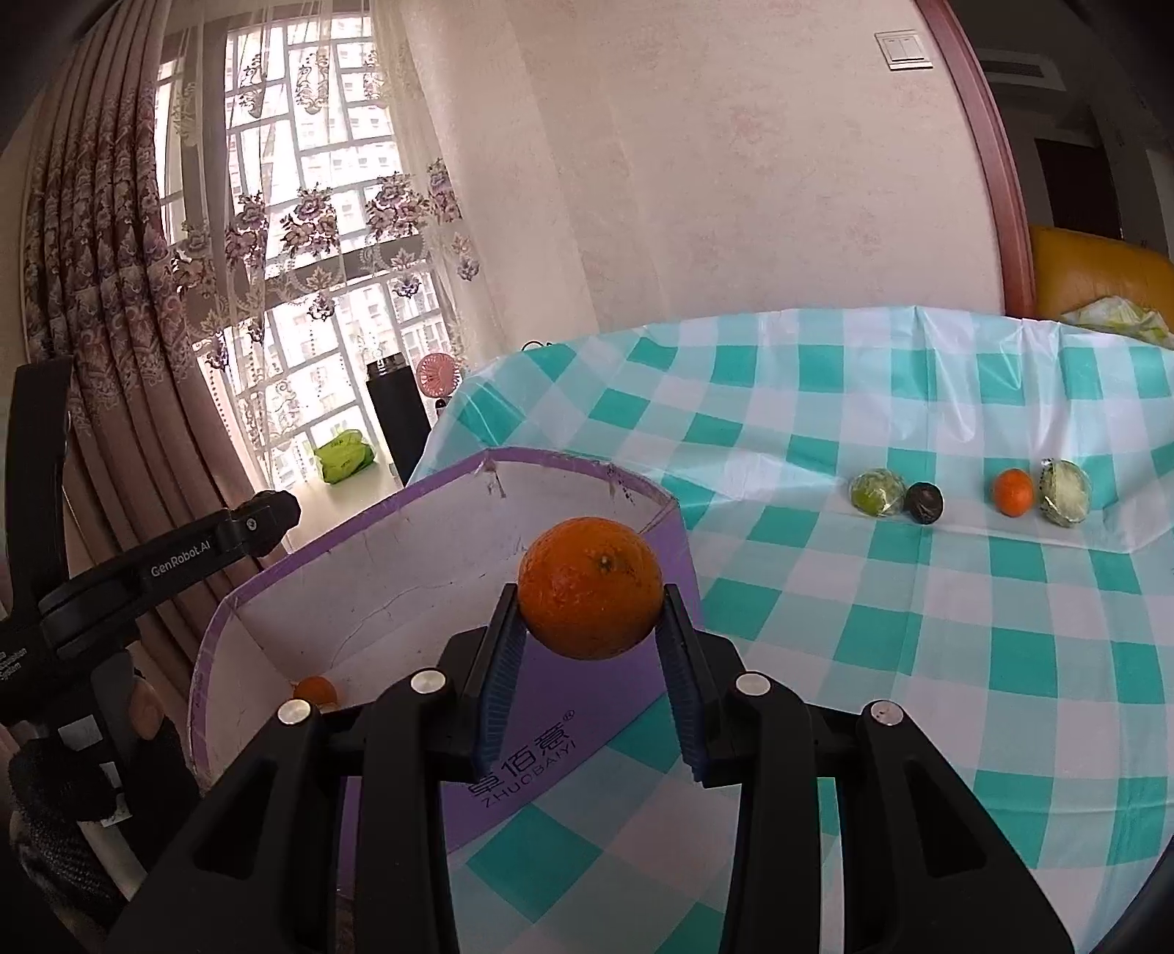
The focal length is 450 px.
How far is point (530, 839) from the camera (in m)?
0.19
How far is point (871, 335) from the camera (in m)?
0.42
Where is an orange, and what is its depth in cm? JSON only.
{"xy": [588, 577], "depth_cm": 10.3}
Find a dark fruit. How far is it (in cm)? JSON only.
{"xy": [923, 498], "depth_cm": 32.2}
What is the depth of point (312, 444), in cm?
112.0
